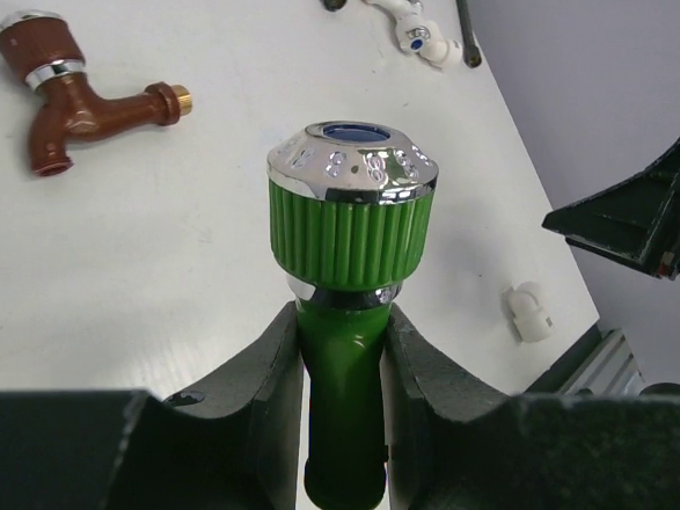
the spot at (209, 412) further from lens than the spot at (175, 497)
Options: Yes | No
-> Yes
Length of the straight line joining the spot at (308, 371) and the spot at (175, 497)?
Options: 3.1 inches | 0.7 inches | 1.4 inches
-> 3.1 inches
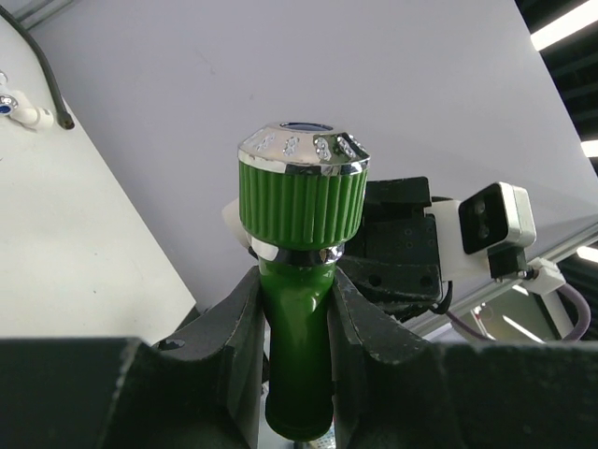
the spot at (523, 41) further from lens than the spot at (315, 406)
Options: Yes | No
-> Yes
Length of the straight line joining the spot at (578, 271) and the spot at (523, 41)?
Options: 33.5 inches | 109.2 inches | 60.5 inches | 197.4 inches
-> 109.2 inches
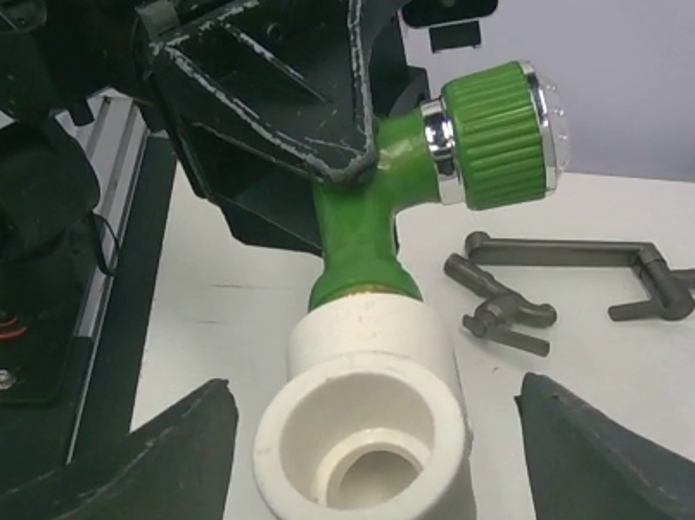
the spot at (270, 266) further from lens than the spot at (578, 118)
Options: Yes | No
-> No
Length of the straight line joining the spot at (407, 405) and the spot at (528, 28)?
Options: 27.5 inches | 75.2 inches | 45.4 inches
-> 27.5 inches
